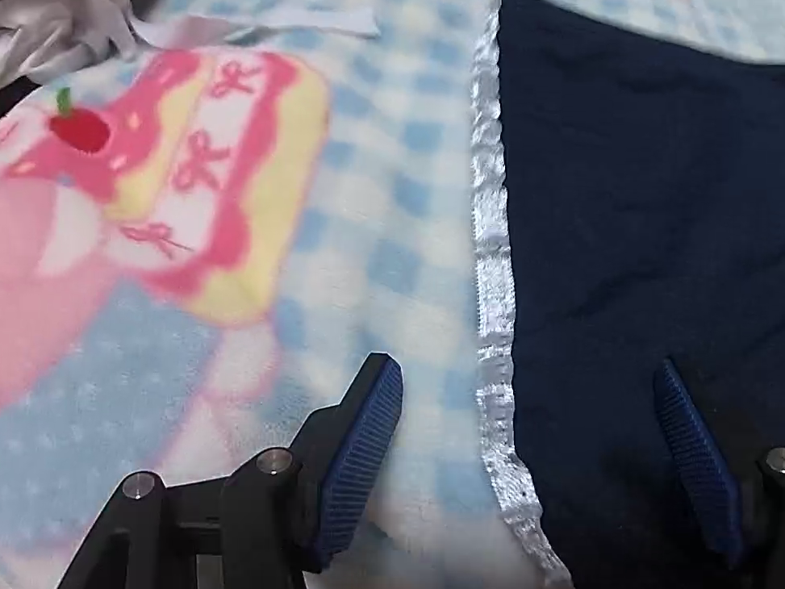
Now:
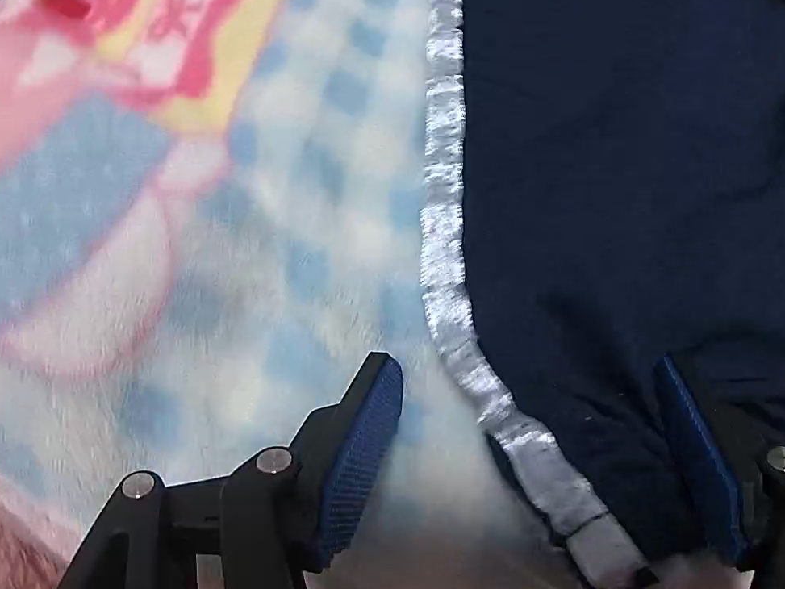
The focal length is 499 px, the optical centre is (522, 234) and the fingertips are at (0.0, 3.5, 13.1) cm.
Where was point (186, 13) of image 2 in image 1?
[213, 160]
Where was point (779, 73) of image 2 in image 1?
out of view
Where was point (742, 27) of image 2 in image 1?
[779, 131]
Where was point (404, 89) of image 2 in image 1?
[453, 257]
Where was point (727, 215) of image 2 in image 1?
[773, 356]
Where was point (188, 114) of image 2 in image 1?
[228, 288]
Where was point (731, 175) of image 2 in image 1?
[776, 311]
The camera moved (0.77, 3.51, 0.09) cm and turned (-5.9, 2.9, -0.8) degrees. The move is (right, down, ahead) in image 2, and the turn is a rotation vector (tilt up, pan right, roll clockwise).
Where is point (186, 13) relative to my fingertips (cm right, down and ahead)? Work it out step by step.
Same point in image 1: (213, 160)
Lens distortion: too large to triangulate
Depth by eye ≈ 12.8 cm
Right of the camera ≈ -11.4 cm
Down from the camera ≈ -7.5 cm
From the fingertips = (right, down, depth) − fingertips = (-11.4, -7.5, 12.8) − (0.0, 3.5, 13.1) = (-11.4, -11.0, -0.3) cm
Between the fingers? no
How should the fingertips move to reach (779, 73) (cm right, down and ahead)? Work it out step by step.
Same point in image 1: out of view, so can't triangulate
Depth by eye ≈ 20.8 cm
Right of the camera ≈ 12.3 cm
Down from the camera ≈ -7.7 cm
From the fingertips = (right, down, depth) − fingertips = (12.3, -7.7, 20.8) − (0.0, 3.5, 13.1) = (12.3, -11.2, 7.7) cm
Between the fingers? no
